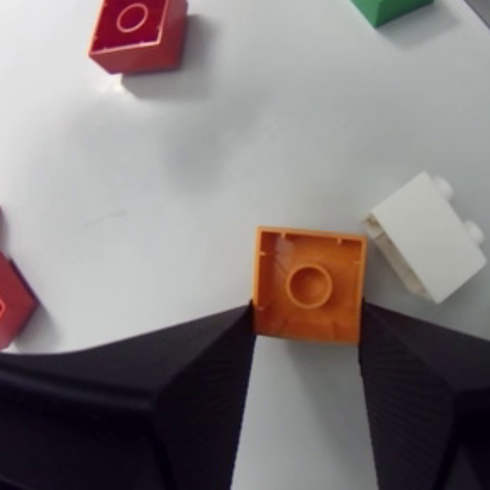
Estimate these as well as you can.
width of the orange brick at column 307, row 282 ... 3.2 centimeters
